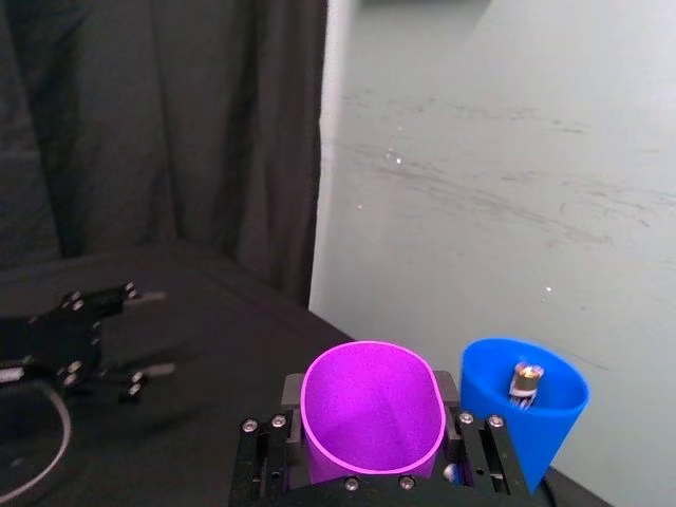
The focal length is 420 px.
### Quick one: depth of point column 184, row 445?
37.3 centimetres

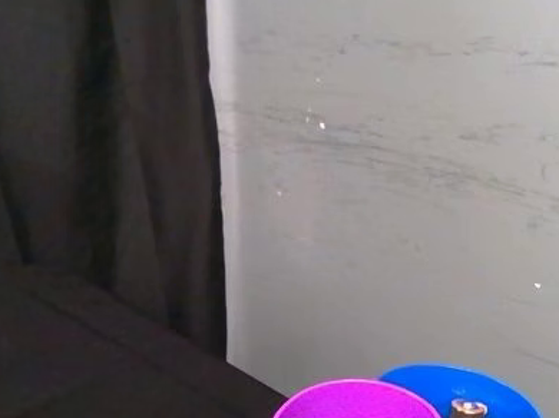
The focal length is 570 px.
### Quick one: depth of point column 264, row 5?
79.9 centimetres

